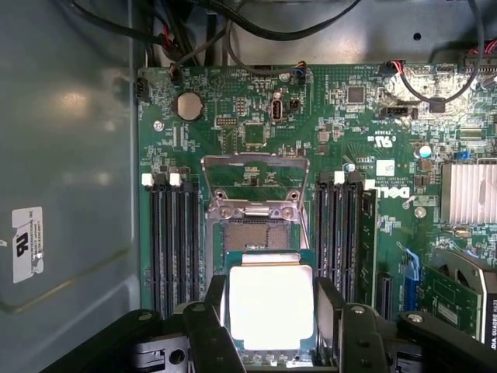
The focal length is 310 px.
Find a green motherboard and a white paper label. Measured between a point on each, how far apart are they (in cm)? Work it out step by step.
Green motherboard: at (256, 132), depth: about 23.1 cm
White paper label: at (27, 243), depth: about 13.0 cm
Gap in the image plane: about 12.1 cm
Depth gap = 23.1 - 13.0 = 10.1 cm
Distance = sqrt(gap in the image plane^2 + depth gap^2) = sqrt(12.1^2 + 10.1^2) = 15.8 cm
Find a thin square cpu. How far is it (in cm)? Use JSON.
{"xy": [269, 305], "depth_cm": 13.5}
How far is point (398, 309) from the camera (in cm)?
23.2
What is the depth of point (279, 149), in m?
0.230
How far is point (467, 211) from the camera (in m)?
0.216
